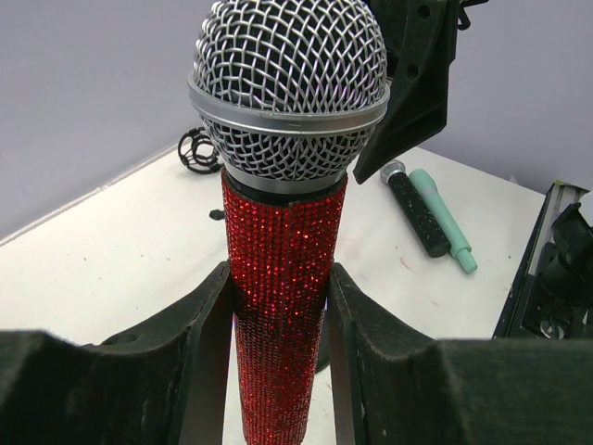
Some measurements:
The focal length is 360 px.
Which is nearer to the camera, would you say: the spot at 412,303 or the spot at 234,137?
Answer: the spot at 234,137
How far is the spot at 160,133 to the spot at 412,151? (Unit: cm)
Answer: 56.7 centimetres
what is distance between the spot at 505,118 and the spot at 234,137
(Unit: cm)
Answer: 81.7 centimetres
depth of the spot at 359,385
(Unit: cm)
Answer: 7.1 centimetres
Distance from camera to the spot at 160,133: does it exceed 50 centimetres? True or false?
Answer: true
Order the spot at 505,118 and the spot at 107,420 by distance to the camera: which is closest?
Answer: the spot at 107,420
